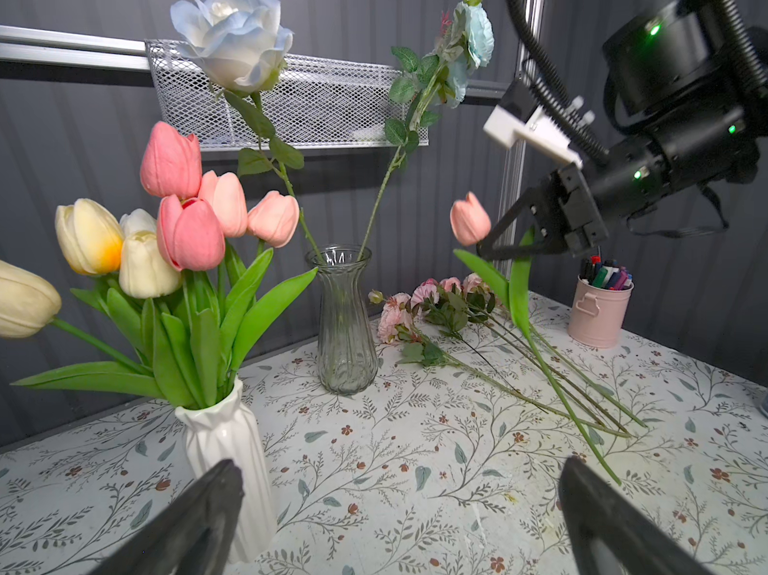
tool tip to the pink tulip located at (169, 174), in tool frame
Report lengths in inches.
left 5.8 / up 2.2 / forward 6.2
Where's the stem located at (143, 369) relative to the claw, left or right?
left
Along the approach direction, how far is the stem located at (143, 369) past the fingertips (inches)?
4.8
Shift the hand to face the pale blue rose located at (240, 41): how much over and up or down (inches)?
left 4.1 / up 5.1
In order to align with the white vase, should the arm translate left or right?
left
What's the approach-axis offset to the pale blue rose located at (240, 41) from the fingertips (inches)?
7.8
